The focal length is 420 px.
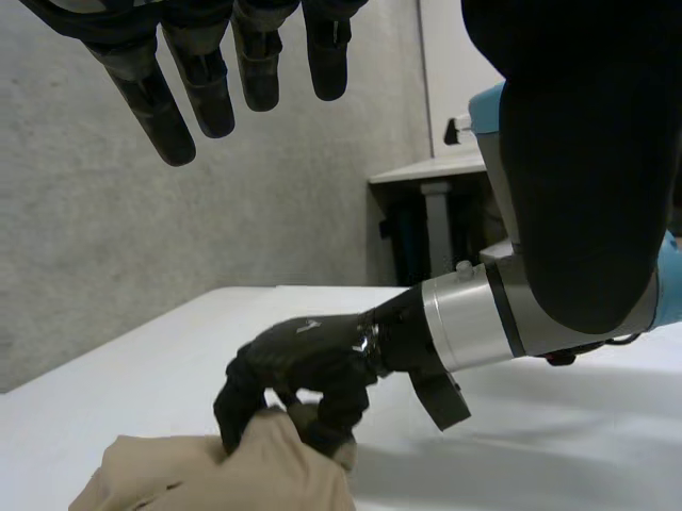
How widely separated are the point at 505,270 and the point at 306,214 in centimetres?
113.0

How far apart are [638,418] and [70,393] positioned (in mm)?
670

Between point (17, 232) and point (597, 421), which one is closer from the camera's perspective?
point (597, 421)

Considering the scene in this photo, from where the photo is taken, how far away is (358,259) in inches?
68.36

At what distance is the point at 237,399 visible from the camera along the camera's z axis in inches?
11.24

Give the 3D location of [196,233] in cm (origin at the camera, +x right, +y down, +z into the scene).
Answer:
(-33.1, -5.8, 95.0)

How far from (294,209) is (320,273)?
259 millimetres

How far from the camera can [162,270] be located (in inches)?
34.09

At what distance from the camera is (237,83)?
1.069 metres

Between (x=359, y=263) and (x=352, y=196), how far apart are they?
0.917ft

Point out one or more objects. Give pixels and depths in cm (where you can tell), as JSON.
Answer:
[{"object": "desk", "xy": [437, 170], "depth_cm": 174.2}, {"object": "beige garment", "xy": [213, 473]}]

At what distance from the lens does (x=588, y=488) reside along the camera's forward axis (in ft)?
0.999

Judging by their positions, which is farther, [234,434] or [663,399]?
[663,399]

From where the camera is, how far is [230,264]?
105.0 centimetres

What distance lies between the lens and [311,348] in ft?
0.917

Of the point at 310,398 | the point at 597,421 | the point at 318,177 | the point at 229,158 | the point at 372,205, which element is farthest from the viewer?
the point at 372,205

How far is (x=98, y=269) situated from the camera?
74.2cm

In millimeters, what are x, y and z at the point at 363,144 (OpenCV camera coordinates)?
(93, -492, 1789)
